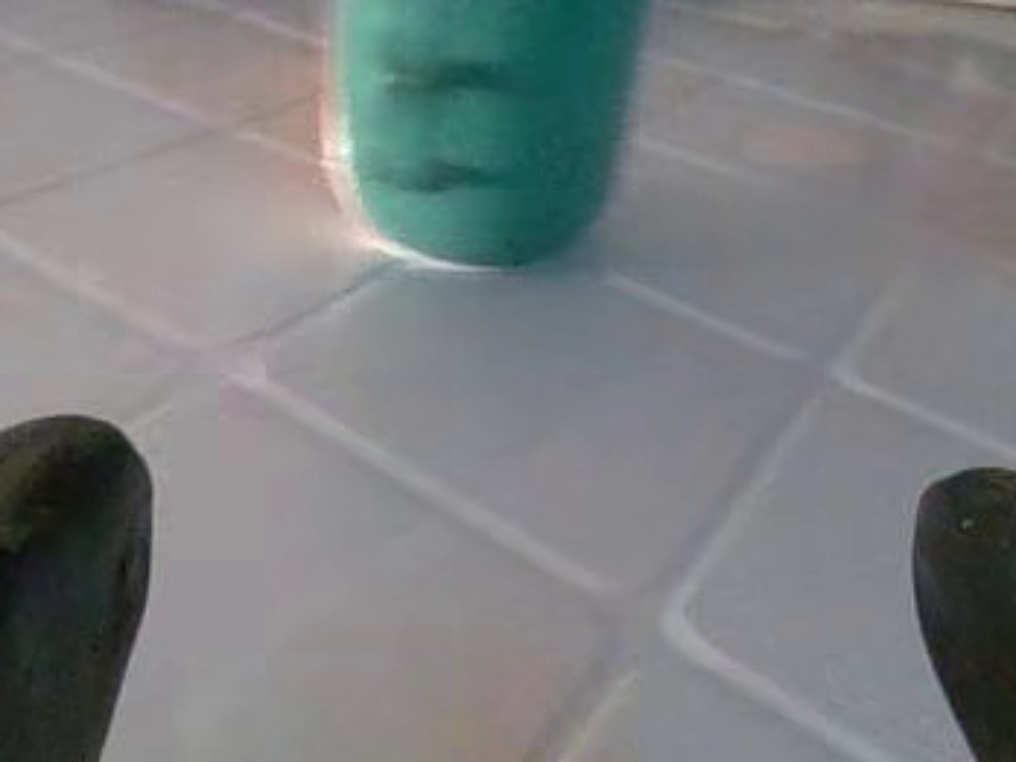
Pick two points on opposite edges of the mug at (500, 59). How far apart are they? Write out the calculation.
Actual span ≈ 7.2 cm
Opposite edges: (332, 32), (634, 82)
Apparent span = √((634 − 332)² + (82 − 32)²) = 306 px
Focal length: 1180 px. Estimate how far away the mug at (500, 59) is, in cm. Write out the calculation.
Depth = focal length × actual span ÷ apparent span = 1180 × 7.2 ÷ 306 = 27.8 cm
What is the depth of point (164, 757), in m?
0.16
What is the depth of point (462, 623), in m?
0.19
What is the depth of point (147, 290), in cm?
28.1
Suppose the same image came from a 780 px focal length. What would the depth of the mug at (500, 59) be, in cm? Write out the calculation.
Depth = focal length × actual span ÷ apparent span = 780 × 7.2 ÷ 306 = 18.4 cm
